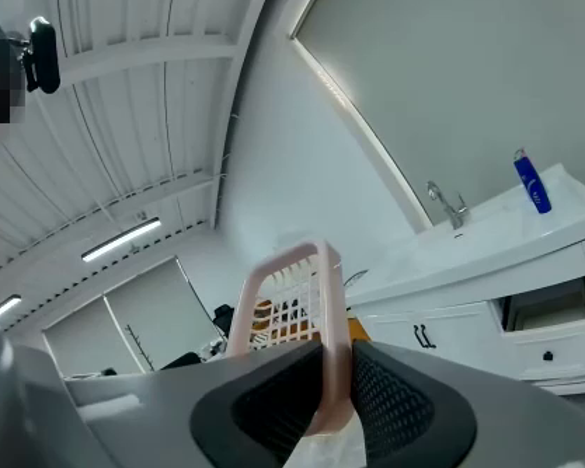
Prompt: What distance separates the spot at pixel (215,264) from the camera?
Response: Approx. 4438 mm

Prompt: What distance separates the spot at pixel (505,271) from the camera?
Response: Approx. 350 mm

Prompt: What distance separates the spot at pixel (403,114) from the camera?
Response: Approx. 993 mm

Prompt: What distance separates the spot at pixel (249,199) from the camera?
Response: Approx. 2729 mm

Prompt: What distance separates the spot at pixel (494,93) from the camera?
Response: Approx. 575 mm

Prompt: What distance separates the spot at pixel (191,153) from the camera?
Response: Approx. 2620 mm

